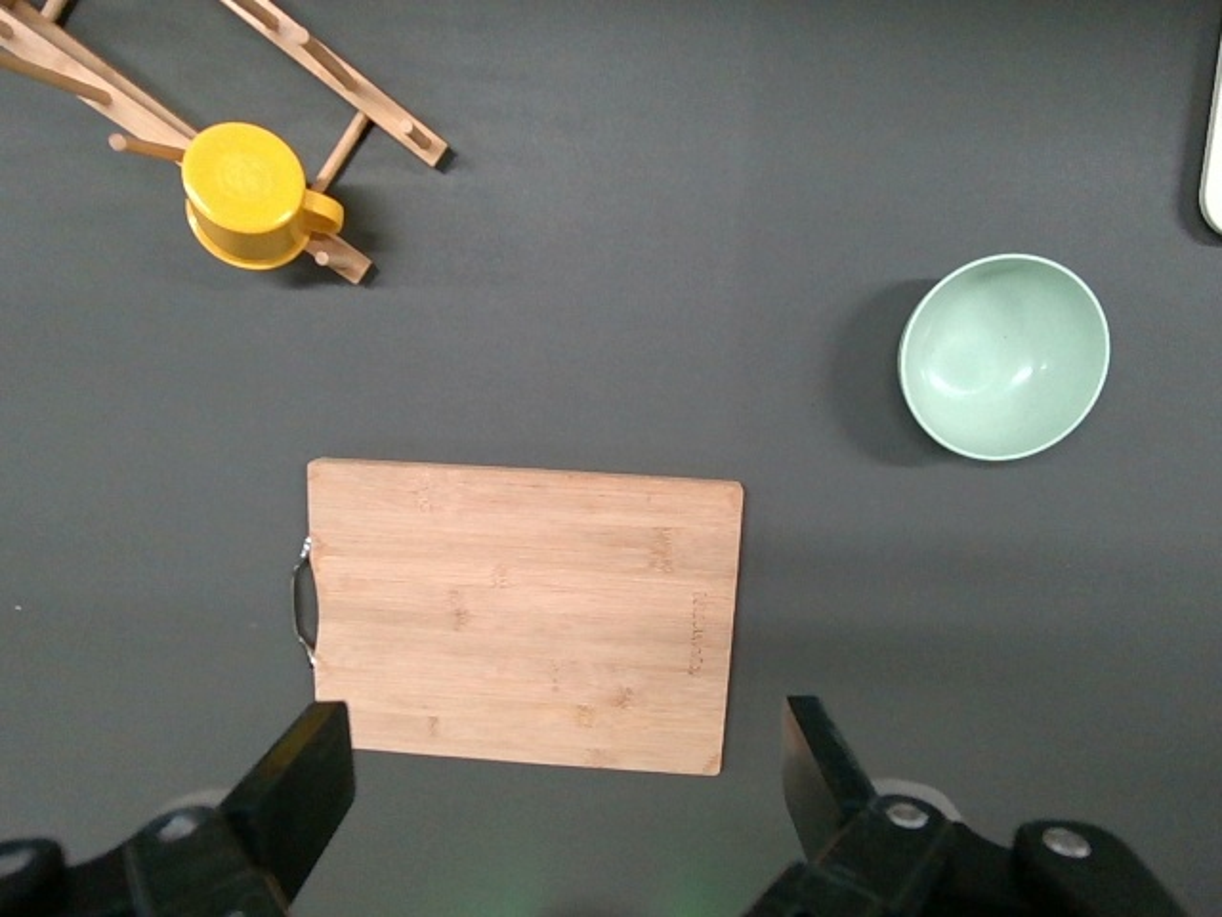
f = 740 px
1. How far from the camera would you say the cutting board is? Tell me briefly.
Depth: 22.7 inches.
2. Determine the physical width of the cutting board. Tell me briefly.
About 12.8 inches across.
